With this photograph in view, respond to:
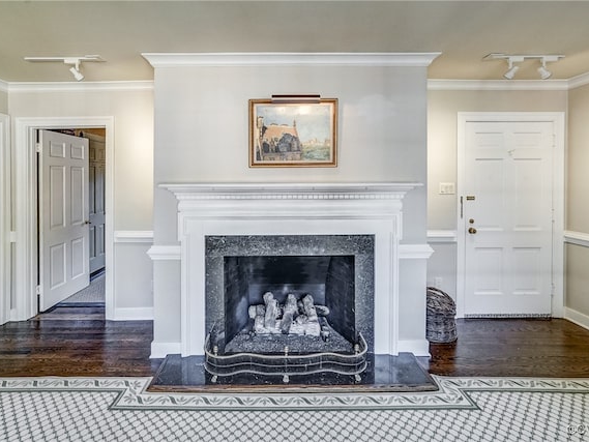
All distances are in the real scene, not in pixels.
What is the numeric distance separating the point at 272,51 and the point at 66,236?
320cm

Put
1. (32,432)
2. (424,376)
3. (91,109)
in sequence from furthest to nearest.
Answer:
(91,109), (424,376), (32,432)

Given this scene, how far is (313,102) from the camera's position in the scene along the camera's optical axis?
2.76 m

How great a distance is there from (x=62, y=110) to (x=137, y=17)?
190 centimetres

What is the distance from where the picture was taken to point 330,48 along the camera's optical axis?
260 centimetres

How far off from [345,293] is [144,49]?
2.30 m

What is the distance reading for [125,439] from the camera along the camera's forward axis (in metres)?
1.92

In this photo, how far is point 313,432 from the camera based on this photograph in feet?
6.41

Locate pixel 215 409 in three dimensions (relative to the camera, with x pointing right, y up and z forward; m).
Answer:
(-0.46, -1.09, 2.17)

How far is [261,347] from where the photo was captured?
2795 millimetres

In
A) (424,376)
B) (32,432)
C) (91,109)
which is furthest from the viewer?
(91,109)

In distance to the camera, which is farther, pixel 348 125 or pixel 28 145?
pixel 28 145

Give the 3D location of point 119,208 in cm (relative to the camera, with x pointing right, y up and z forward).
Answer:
(-170, 12, 364)

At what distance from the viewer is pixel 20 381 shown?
2.47 meters

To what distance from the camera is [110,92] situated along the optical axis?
3553 millimetres

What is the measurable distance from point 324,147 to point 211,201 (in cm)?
92

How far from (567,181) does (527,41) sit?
1706mm

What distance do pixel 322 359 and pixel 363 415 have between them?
531 millimetres

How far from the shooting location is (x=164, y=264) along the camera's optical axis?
281cm

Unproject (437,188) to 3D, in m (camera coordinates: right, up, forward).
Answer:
(1.38, 0.31, 3.56)

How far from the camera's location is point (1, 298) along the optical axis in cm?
355

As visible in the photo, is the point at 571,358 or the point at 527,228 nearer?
the point at 571,358

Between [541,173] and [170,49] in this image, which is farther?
[541,173]
